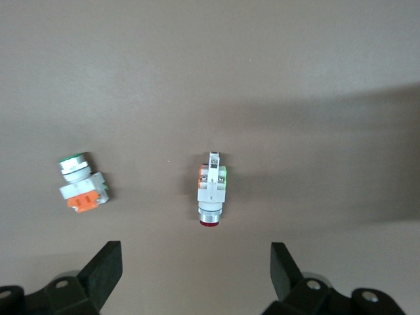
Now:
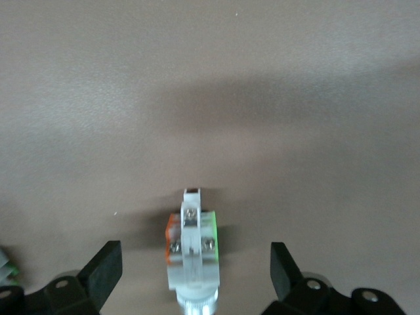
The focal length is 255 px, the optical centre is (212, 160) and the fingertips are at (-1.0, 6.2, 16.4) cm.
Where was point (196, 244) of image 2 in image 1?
[215, 178]
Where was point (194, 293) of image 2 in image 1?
[209, 206]
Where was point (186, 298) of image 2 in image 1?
[204, 209]
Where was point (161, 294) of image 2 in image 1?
[187, 213]
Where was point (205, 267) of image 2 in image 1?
[218, 190]
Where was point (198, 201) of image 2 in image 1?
[218, 157]
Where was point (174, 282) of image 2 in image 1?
[201, 197]
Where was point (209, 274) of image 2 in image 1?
[220, 195]
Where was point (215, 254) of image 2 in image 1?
[224, 184]
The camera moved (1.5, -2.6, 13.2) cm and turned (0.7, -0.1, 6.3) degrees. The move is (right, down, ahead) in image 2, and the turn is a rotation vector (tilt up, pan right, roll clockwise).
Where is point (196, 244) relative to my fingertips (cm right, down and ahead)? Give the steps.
Same point in image 1: (215, 178)
Lens distortion: small
With the camera's turn undone = (215, 178) rotated by (-0.7, 0.1, -6.3) degrees = (218, 181)
Disparity in y = 181 - 244 = -63 px
Pixels from centre = 181 - 160 = 21 px
Depth = (focal length · move down - pixels from centre · move ahead) / disparity = (255 · (-2.6) - 21 · 13.2) / (-63) = (-663 - 277.2) / (-63) = -940.2 / (-63) = 14.9 cm
Right of the camera = (x - centre x) · depth / focal length = (196 - 212) · 14.9 / 255 = -0.9 cm
Down from the camera = (y - centre y) · depth / focal length = (244 - 160) · 14.9 / 255 = 4.9 cm
Offset = (right, down, depth) - fingertips = (-0.9, 4.9, 14.9) - (-1.0, 6.2, 16.4) = (0.1, -1.3, -1.5) cm
Between the fingers? maybe
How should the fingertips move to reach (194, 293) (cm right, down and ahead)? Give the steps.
Same point in image 1: (209, 206)
Lens distortion: small
With the camera's turn undone = (209, 206) rotated by (-0.7, 0.1, -6.3) degrees = (215, 209)
Disparity in y = 209 - 293 = -84 px
Pixels from centre = 209 - 160 = 49 px
Depth = (focal length · move down - pixels from centre · move ahead) / disparity = (255 · (-2.6) - 49 · 13.2) / (-84) = (-663 - 646.8) / (-84) = -1309.8 / (-84) = 15.6 cm
Right of the camera = (x - centre x) · depth / focal length = (194 - 212) · 15.6 / 255 = -1.1 cm
Down from the camera = (y - centre y) · depth / focal length = (293 - 160) · 15.6 / 255 = 8.1 cm
Offset = (right, down, depth) - fingertips = (-1.1, 8.1, 15.6) - (-1.0, 6.2, 16.4) = (-0.1, 1.9, -0.8) cm
Between the fingers? no
